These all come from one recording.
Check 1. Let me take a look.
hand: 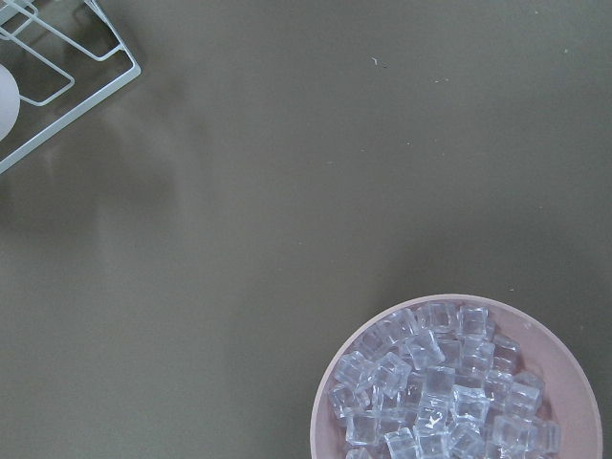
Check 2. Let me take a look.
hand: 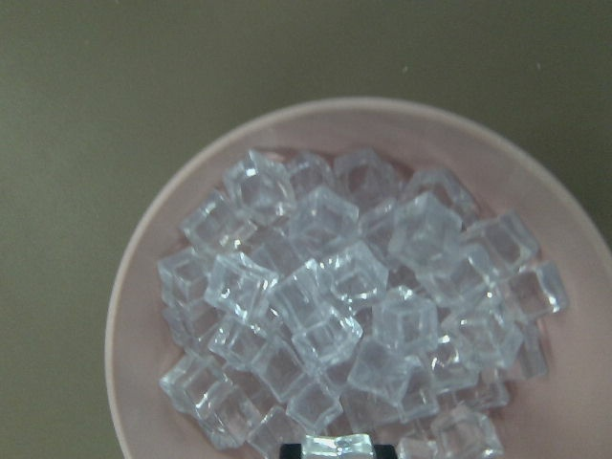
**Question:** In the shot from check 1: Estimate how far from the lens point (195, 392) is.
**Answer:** I'd say 41.1cm.

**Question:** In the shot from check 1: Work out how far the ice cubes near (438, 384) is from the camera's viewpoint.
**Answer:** Roughly 34.1cm from the viewpoint.

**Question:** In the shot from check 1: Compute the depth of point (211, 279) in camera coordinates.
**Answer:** I'd estimate 41.7cm.

